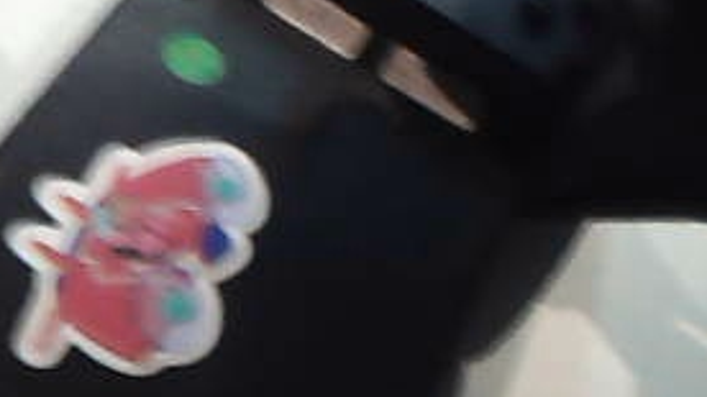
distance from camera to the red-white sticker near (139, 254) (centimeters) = 18
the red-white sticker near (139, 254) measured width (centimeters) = 3
